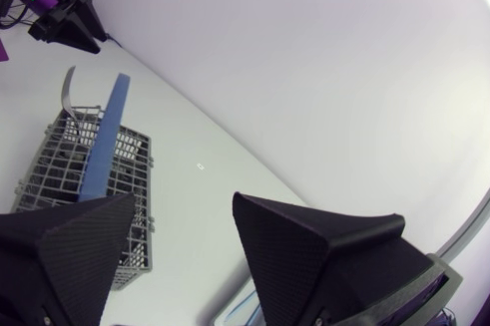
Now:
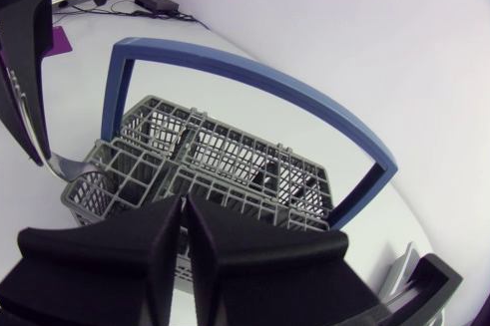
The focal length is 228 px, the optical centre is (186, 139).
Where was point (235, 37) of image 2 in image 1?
[143, 55]
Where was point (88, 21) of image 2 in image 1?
[21, 32]
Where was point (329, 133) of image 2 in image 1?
[216, 134]
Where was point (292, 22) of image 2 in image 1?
[192, 45]
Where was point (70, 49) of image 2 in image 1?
[7, 58]
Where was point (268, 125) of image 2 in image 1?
[162, 127]
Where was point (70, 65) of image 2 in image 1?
[8, 73]
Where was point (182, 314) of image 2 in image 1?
hidden
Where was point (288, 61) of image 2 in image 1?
[186, 77]
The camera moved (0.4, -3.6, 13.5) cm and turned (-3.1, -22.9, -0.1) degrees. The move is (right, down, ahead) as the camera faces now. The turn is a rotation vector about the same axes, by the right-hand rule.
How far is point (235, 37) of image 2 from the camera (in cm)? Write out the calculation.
In image 1: (143, 55)
Lens distortion: too large to triangulate
Depth ≈ 78.7 cm
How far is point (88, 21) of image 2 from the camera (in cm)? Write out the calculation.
In image 1: (21, 32)
Lens distortion: too large to triangulate
Depth ≈ 70.7 cm
